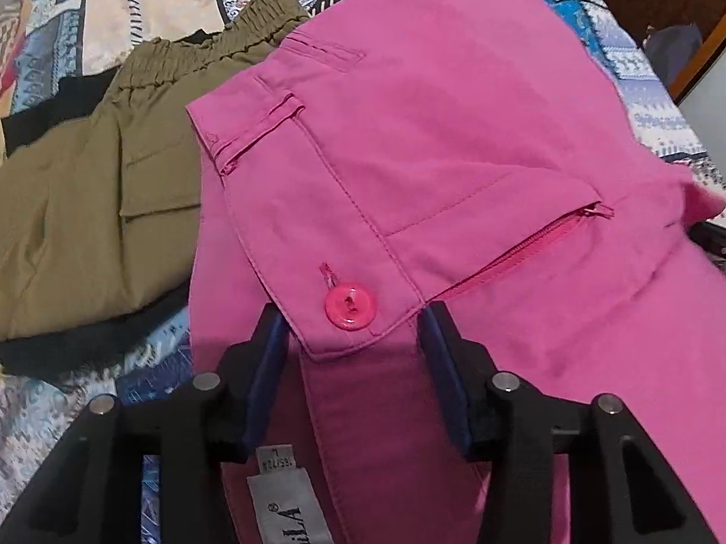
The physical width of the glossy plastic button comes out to 1.6 centimetres.
